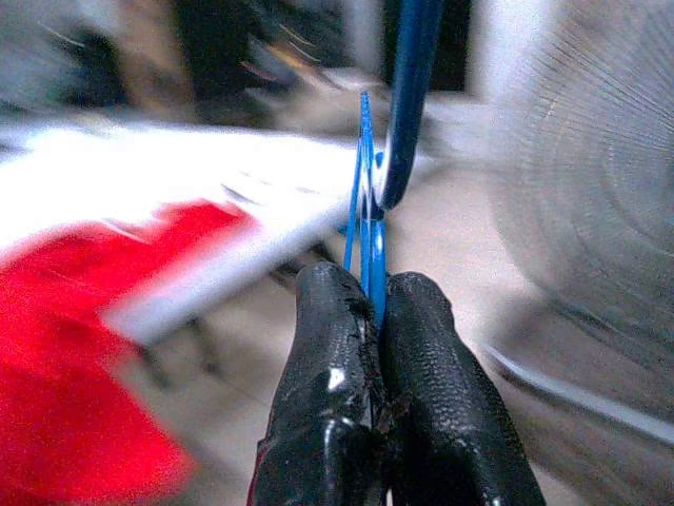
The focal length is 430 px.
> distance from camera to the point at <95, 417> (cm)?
23.8 centimeters
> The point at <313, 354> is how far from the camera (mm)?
63 millimeters
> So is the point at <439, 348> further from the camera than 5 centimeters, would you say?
yep
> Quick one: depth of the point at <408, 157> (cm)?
6.8 centimeters
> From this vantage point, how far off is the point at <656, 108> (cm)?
40.4 centimeters
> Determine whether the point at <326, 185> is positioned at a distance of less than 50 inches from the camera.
yep
